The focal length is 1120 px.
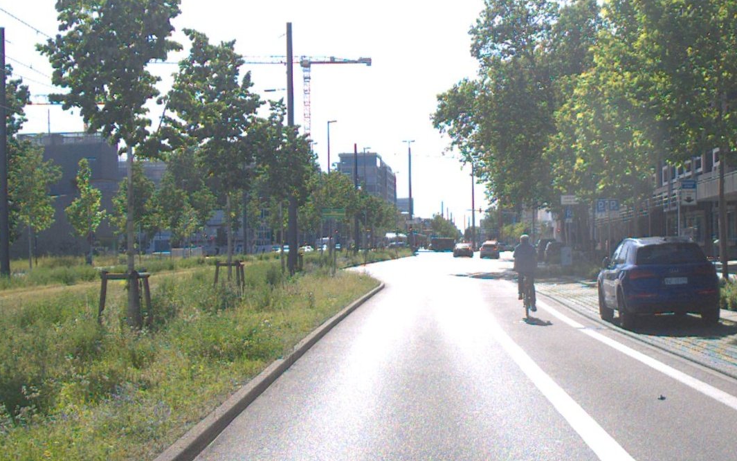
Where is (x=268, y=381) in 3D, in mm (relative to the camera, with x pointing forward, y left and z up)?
(12478, 1115, -1594)

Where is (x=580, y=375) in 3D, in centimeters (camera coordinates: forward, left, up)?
(1385, -266, -173)

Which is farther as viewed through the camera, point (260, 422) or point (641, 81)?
point (641, 81)

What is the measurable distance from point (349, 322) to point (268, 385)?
1218cm

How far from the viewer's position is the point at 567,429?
9.64 metres

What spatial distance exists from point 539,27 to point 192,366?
199ft

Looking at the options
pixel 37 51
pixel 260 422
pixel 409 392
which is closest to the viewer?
pixel 260 422

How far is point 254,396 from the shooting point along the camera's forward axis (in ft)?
36.4

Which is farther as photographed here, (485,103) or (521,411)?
(485,103)

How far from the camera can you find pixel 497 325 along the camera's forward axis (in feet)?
77.1

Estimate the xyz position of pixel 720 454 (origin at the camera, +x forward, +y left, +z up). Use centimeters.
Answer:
(850, -272, -165)

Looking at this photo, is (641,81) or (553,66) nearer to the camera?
(641,81)

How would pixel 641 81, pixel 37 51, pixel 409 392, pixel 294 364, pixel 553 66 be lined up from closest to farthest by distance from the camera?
pixel 409 392, pixel 294 364, pixel 37 51, pixel 641 81, pixel 553 66

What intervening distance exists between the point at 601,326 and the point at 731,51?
7369mm

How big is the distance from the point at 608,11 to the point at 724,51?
12125 millimetres

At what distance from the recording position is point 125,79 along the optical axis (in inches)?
621

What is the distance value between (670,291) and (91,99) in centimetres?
1088

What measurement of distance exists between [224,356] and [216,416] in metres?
4.39

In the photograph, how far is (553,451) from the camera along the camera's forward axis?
866 centimetres

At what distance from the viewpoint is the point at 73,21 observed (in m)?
16.7

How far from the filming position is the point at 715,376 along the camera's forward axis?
536 inches

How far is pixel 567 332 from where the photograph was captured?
2136 cm

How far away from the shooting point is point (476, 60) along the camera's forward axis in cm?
6977
